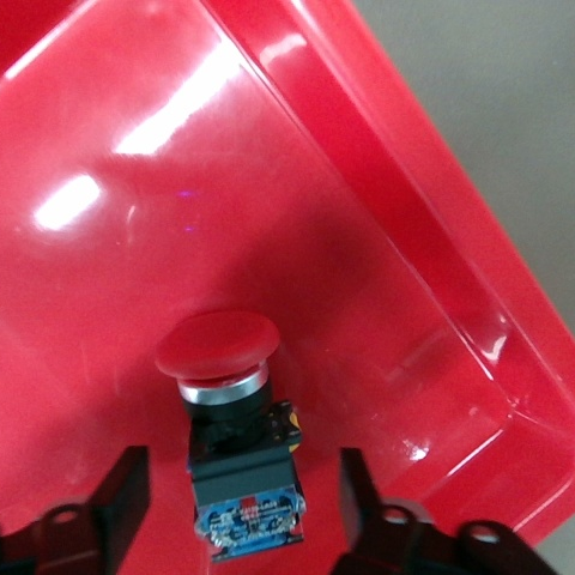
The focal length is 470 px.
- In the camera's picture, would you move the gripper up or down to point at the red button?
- up
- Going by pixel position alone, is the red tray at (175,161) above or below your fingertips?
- above
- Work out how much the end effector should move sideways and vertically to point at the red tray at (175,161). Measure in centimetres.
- left 2.1 cm, up 10.5 cm
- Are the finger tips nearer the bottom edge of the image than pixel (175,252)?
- yes
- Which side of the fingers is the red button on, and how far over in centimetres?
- left 0.7 cm
